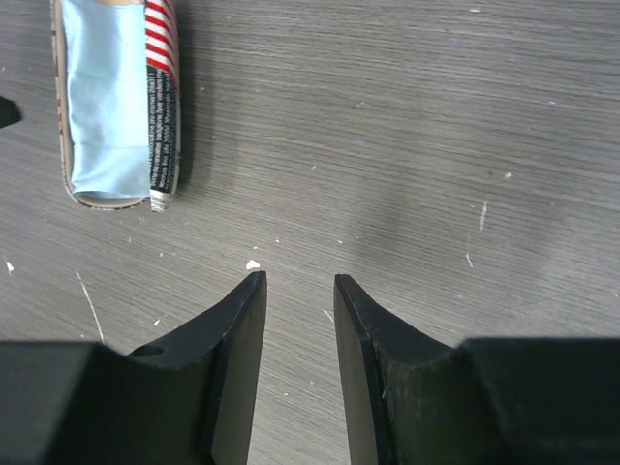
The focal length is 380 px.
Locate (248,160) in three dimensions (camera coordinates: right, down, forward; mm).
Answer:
(-39, -53, 264)

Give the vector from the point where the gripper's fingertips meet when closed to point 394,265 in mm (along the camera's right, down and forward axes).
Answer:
(57, 0, 85)

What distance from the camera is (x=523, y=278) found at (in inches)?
8.19

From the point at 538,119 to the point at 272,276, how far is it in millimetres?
184

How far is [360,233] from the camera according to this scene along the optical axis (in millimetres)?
240

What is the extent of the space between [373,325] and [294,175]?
0.174 meters

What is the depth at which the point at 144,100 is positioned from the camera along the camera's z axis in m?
0.273

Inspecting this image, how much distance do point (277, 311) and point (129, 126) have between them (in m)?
0.171

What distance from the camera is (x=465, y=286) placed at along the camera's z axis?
0.722 feet

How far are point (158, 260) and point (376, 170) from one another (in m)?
0.186

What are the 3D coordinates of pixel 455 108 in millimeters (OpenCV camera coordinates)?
(84, -72, 211)

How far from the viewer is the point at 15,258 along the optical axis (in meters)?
0.373

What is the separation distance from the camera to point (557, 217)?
0.653ft

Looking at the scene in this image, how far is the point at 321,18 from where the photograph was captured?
0.234 m

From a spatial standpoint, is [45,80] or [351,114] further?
[45,80]

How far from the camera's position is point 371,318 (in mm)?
96

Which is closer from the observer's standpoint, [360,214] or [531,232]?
[531,232]

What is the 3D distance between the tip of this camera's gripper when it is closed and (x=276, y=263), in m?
0.116

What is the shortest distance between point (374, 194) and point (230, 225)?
0.350 feet

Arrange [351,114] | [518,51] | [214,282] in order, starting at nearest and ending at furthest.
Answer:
1. [518,51]
2. [351,114]
3. [214,282]

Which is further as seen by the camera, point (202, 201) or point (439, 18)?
point (202, 201)

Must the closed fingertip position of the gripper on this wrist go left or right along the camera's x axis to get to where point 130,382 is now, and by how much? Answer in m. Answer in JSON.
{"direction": "left", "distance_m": 0.018}

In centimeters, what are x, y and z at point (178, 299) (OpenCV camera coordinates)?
(-10.0, 5.0, 30.1)

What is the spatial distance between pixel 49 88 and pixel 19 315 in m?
0.225

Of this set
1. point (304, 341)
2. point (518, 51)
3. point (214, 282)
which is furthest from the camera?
point (214, 282)

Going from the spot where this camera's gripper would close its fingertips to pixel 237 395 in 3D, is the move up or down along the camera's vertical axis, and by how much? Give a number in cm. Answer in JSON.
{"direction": "down", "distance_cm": 2.1}

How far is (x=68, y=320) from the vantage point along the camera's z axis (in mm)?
354
